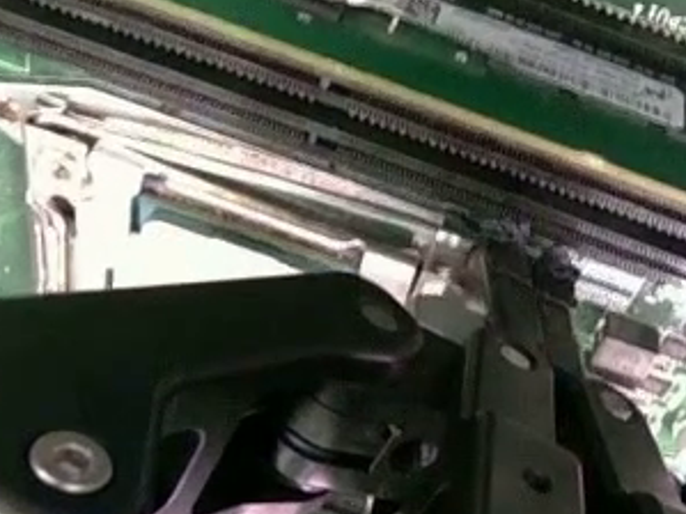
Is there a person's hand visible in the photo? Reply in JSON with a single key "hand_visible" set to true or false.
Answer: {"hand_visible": false}
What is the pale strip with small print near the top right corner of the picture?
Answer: It looks like a printed label on a green circuit board.
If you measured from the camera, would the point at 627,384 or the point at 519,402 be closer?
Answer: point at 519,402
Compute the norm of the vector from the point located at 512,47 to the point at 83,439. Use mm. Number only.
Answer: 70
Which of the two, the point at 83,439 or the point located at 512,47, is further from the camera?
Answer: point located at 512,47
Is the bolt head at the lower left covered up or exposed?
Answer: Exposed
